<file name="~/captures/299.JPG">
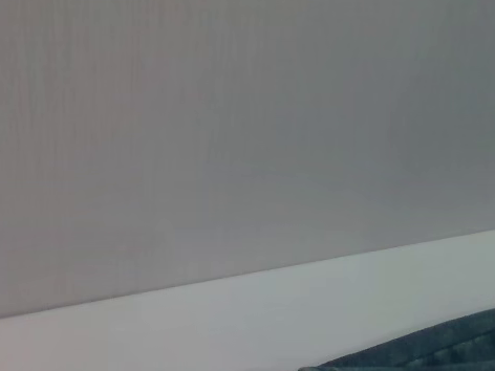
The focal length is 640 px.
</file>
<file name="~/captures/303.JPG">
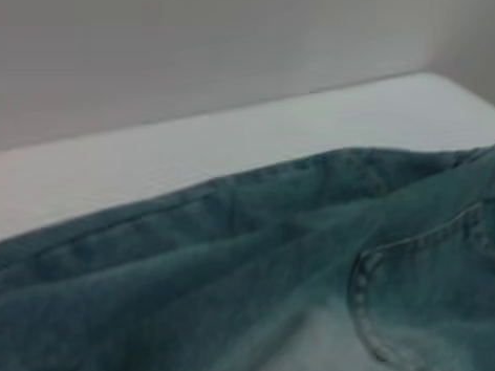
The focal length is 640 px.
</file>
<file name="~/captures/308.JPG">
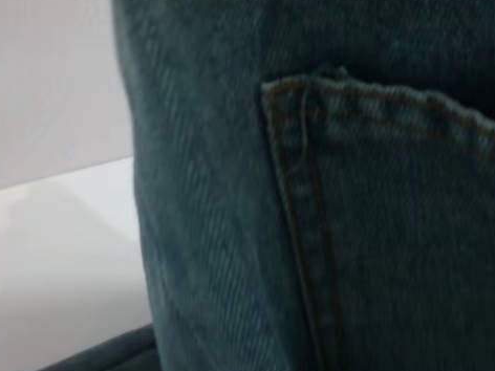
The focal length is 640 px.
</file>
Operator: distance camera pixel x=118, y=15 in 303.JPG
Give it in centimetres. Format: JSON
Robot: {"value_cm": 34.2}
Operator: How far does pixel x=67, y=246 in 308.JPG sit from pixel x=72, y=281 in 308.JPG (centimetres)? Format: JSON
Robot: {"value_cm": 2.8}
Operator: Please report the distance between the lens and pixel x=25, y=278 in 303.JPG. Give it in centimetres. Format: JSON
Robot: {"value_cm": 27.2}
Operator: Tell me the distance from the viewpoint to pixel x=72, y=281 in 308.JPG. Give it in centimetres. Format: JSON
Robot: {"value_cm": 31.1}
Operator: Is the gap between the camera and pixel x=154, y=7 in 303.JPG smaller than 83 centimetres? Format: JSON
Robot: {"value": true}
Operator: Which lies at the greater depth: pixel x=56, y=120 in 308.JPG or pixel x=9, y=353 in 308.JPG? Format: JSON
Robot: {"value": "pixel x=56, y=120 in 308.JPG"}
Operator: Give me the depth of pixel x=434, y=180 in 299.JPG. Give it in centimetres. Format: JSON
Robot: {"value_cm": 39.0}
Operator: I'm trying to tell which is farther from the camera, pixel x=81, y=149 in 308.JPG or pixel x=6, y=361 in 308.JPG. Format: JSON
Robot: {"value": "pixel x=81, y=149 in 308.JPG"}
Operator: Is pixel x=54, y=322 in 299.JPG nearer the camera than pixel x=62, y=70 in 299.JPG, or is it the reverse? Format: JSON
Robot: {"value": "pixel x=62, y=70 in 299.JPG"}
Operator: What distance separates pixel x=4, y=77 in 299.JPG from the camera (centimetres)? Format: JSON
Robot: {"value_cm": 26.2}
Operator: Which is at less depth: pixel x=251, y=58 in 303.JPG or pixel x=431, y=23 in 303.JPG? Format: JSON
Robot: {"value": "pixel x=251, y=58 in 303.JPG"}
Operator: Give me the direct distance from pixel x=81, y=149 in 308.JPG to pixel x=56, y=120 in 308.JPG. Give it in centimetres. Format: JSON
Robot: {"value_cm": 2.8}
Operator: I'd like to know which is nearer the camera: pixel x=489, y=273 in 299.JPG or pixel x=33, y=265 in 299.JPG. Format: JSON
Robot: {"value": "pixel x=33, y=265 in 299.JPG"}
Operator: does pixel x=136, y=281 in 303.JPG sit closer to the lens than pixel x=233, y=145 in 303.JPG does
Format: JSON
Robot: {"value": true}
